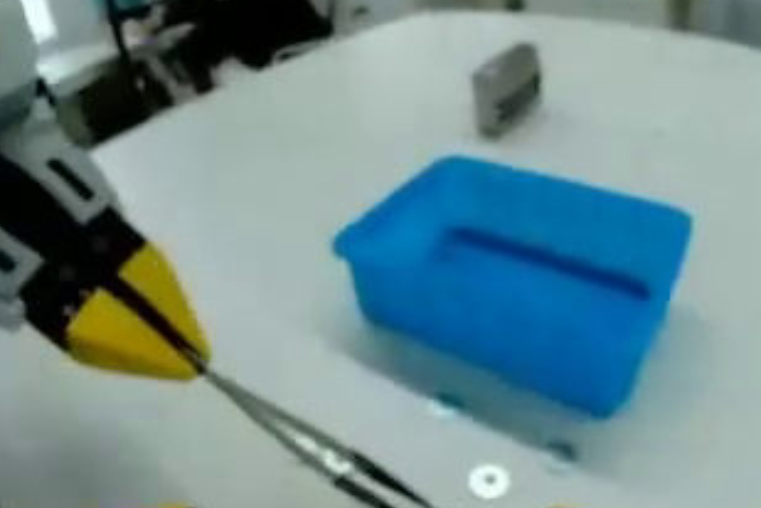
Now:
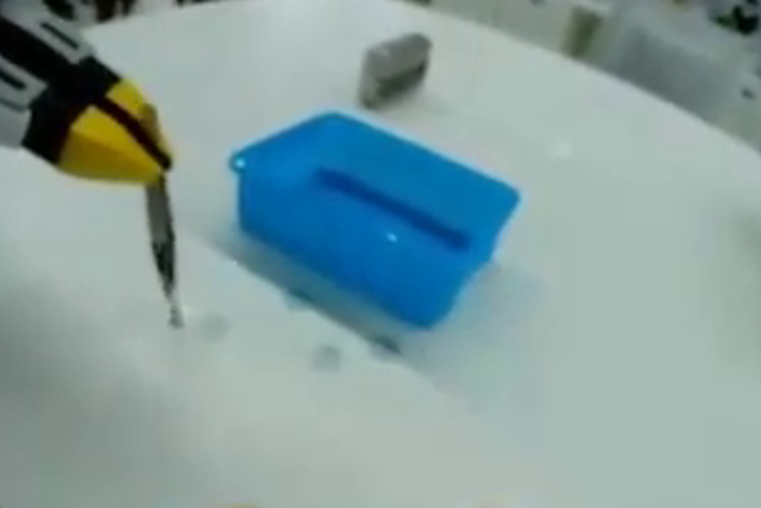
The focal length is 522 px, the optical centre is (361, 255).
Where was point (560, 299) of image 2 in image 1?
[754, 337]
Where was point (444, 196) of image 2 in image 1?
[601, 235]
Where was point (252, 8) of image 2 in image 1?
[342, 56]
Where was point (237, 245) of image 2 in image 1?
[364, 345]
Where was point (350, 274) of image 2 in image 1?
[507, 365]
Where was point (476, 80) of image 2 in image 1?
[596, 81]
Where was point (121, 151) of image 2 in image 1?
moved
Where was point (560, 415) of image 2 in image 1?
out of view
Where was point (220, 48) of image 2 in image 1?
[315, 105]
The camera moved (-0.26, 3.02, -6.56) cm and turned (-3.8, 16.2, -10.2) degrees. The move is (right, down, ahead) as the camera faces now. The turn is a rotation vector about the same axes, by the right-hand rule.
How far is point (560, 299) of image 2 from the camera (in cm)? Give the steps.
In image 1: (754, 337)
Lens distortion: too large to triangulate
Depth ≈ 35.5 cm
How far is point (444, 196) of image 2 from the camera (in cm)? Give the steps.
In image 1: (601, 235)
Lens distortion: too large to triangulate
Depth ≈ 38.1 cm
